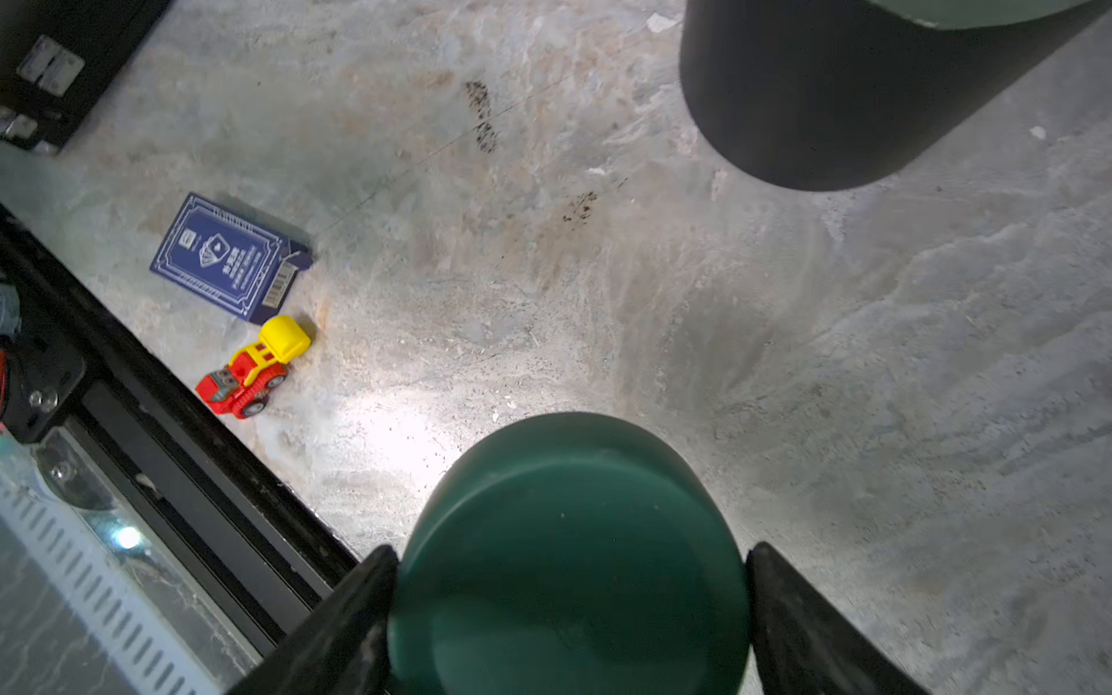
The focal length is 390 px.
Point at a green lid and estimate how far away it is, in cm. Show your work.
Position in the image: (573, 570)
Endpoints: (404, 554), (738, 554)
Apparent span = 738 − 404 = 334 px
Real span ≈ 6.5 cm
Depth = focal length × real span ÷ apparent span = 390 × 6.5 ÷ 334 = 7.6 cm
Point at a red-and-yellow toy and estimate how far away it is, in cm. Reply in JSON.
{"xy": [237, 387], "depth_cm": 25.4}
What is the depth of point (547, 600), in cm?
7.5
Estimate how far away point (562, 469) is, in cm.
7.2
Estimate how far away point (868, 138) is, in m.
0.203
